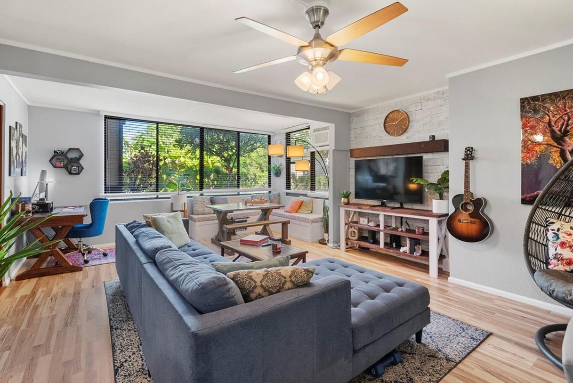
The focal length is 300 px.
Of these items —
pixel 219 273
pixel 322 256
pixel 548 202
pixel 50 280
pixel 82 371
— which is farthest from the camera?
pixel 322 256

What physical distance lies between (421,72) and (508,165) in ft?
4.54

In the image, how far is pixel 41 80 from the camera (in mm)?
3537

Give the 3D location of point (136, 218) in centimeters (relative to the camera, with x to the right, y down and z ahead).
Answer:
(-293, 52, 579)

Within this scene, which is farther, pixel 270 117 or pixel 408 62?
pixel 270 117

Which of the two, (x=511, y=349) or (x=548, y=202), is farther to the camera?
(x=548, y=202)

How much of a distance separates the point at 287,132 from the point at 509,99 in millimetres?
4872

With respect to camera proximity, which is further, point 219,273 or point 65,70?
point 65,70

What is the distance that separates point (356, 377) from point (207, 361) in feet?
4.07

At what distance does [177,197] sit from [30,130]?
8.59 ft

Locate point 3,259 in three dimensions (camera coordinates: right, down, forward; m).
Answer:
(-2.18, 0.52, 2.28)

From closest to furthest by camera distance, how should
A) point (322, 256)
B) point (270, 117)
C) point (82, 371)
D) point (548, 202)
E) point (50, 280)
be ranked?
point (82, 371) < point (548, 202) < point (50, 280) < point (322, 256) < point (270, 117)

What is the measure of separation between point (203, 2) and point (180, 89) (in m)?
1.71

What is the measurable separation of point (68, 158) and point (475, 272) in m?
6.41

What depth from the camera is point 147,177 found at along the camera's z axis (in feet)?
20.0

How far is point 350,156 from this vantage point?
5.49 metres

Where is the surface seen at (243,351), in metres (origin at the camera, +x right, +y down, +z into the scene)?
(-0.18, 0.67, 1.28)

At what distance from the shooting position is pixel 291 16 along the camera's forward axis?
2.20m

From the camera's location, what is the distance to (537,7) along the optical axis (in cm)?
214

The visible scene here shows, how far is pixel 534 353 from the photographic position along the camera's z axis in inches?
87.5

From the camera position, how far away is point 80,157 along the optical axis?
5248 millimetres

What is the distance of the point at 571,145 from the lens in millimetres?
2711

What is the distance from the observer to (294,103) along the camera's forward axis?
4684 millimetres
